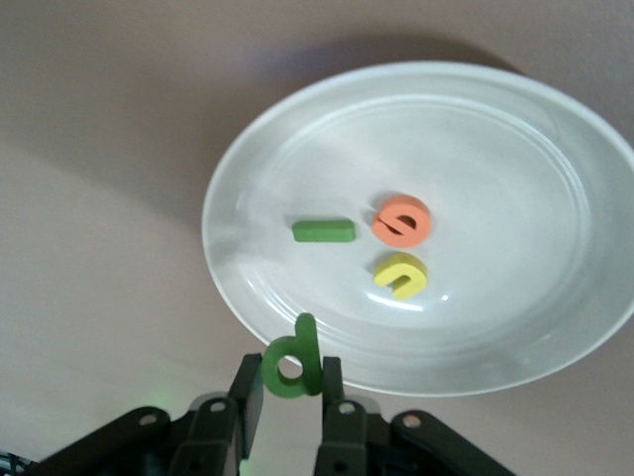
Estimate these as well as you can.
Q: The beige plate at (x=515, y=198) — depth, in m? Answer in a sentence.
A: In this image, the depth of the beige plate at (x=515, y=198) is roughly 0.163 m.
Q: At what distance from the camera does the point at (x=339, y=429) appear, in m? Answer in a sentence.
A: The distance between the lens and the point at (x=339, y=429) is 0.106 m.
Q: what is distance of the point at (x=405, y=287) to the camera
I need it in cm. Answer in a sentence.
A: Measured from the camera, the point at (x=405, y=287) is 20.1 cm away.
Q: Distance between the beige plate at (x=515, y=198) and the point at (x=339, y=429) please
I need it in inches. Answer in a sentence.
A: The beige plate at (x=515, y=198) and the point at (x=339, y=429) sit about 4.7 in from each other.
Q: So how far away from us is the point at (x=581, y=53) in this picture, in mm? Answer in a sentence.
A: Relative to the camera, the point at (x=581, y=53) sits at a depth of 131 mm.
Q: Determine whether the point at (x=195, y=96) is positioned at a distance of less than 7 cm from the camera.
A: no
